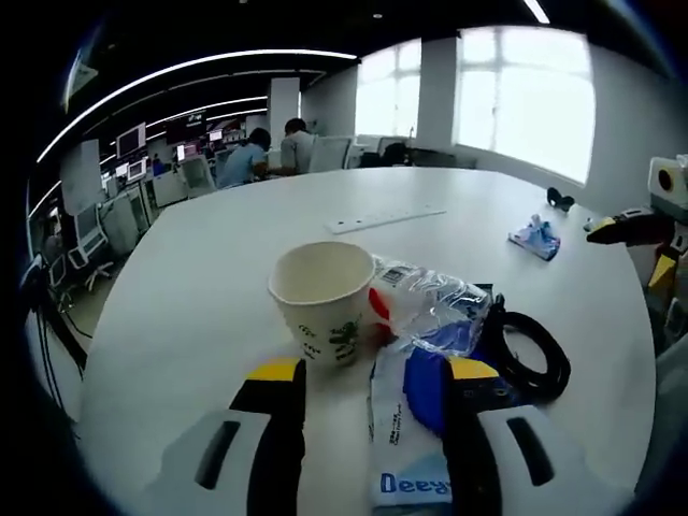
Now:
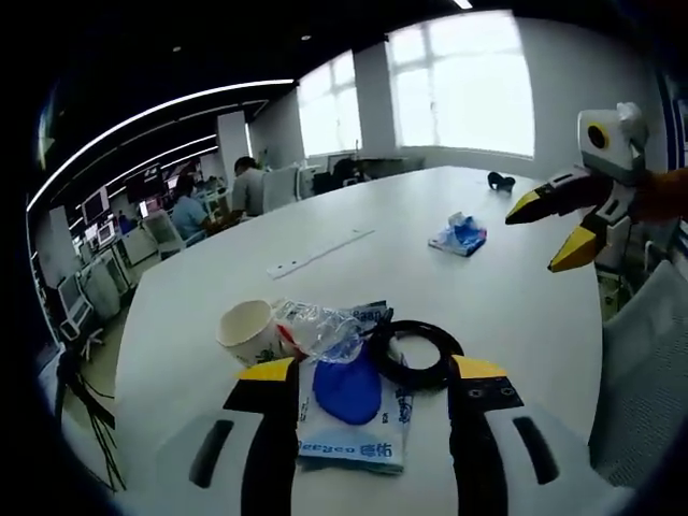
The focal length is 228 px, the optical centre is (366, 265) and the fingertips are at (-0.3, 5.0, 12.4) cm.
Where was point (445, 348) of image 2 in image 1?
[553, 354]
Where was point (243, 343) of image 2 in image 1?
[320, 304]
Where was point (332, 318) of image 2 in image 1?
[455, 292]
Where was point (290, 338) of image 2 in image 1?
[383, 309]
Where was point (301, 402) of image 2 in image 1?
[390, 412]
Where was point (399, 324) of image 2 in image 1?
[511, 316]
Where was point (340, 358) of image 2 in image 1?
[452, 348]
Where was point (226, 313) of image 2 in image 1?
[285, 255]
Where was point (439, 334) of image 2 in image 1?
[546, 337]
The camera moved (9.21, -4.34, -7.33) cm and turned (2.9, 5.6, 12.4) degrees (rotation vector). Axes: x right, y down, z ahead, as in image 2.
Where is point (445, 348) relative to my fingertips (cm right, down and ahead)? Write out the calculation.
Same point in image 1: (553, 354)
Lens distortion: too large to triangulate
Depth by eye ≈ 25.0 cm
Right of the camera ≈ 9.5 cm
Down from the camera ≈ 10.1 cm
From the fingertips = (right, down, depth) - fingertips = (9.5, 10.1, 25.0) - (-0.3, 5.0, 12.4) = (9.8, 5.1, 12.6) cm
Between the fingers? no
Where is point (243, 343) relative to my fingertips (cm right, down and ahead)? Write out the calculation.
Same point in image 1: (320, 304)
Lens distortion: too large to triangulate
Depth by eye ≈ 19.2 cm
Right of the camera ≈ -12.2 cm
Down from the camera ≈ 7.7 cm
From the fingertips = (right, down, depth) - fingertips = (-12.2, 7.7, 19.2) - (-0.3, 5.0, 12.4) = (-11.9, 2.7, 6.8) cm
Between the fingers? no
